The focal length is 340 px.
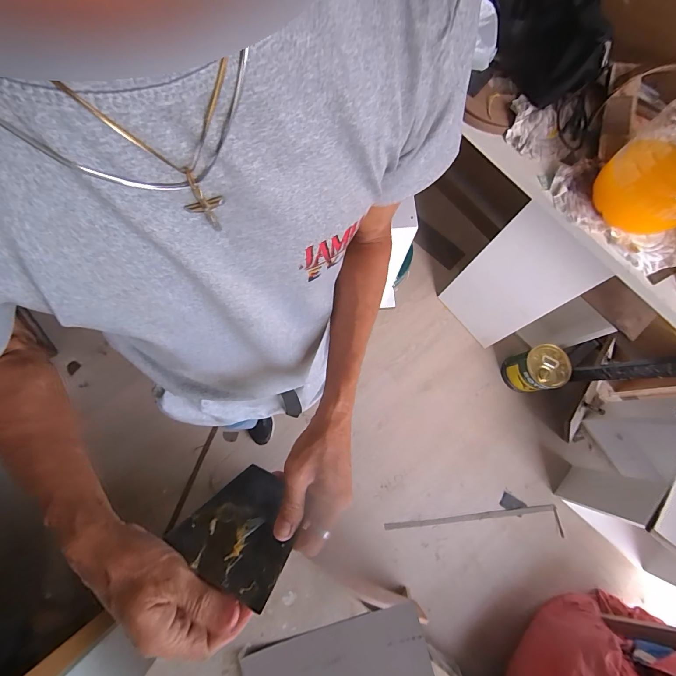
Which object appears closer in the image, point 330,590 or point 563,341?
point 330,590

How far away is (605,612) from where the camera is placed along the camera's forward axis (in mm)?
1249

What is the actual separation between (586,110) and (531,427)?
3.736ft

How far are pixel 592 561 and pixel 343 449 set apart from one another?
64.34 inches

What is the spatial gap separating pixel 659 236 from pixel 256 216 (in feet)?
3.120

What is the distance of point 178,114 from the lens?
14.0 centimetres

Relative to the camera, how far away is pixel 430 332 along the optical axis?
149.6 cm

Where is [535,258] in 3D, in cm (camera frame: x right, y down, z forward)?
(61.3, -24.8, 104.8)

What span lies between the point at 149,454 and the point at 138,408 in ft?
0.656

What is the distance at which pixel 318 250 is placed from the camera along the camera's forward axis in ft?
0.809

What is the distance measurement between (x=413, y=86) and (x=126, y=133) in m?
0.156

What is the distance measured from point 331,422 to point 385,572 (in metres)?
1.278

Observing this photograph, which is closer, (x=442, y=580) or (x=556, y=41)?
(x=556, y=41)

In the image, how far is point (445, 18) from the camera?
181 mm

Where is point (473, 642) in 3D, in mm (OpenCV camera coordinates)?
(497, 1115, 1237)

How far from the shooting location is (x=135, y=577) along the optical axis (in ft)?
0.834

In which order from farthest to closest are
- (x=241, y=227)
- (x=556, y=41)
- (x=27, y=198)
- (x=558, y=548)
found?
(x=558, y=548) → (x=556, y=41) → (x=241, y=227) → (x=27, y=198)

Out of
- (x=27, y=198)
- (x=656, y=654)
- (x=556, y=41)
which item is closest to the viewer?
(x=27, y=198)

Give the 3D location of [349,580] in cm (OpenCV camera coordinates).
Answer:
(3.4, 71.3, 99.3)

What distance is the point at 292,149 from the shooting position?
17.4 centimetres

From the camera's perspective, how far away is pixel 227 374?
1.215ft

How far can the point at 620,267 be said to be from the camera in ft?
2.469

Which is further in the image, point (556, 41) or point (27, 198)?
point (556, 41)
